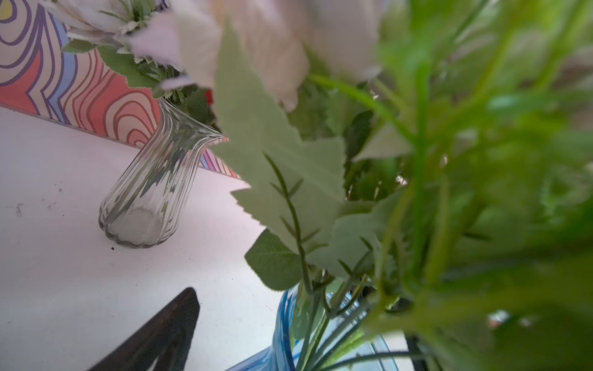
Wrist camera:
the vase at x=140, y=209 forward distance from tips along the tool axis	7.0 in
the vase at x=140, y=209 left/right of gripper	left
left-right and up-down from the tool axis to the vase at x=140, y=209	left: 8.5 in and down: 2.9 in
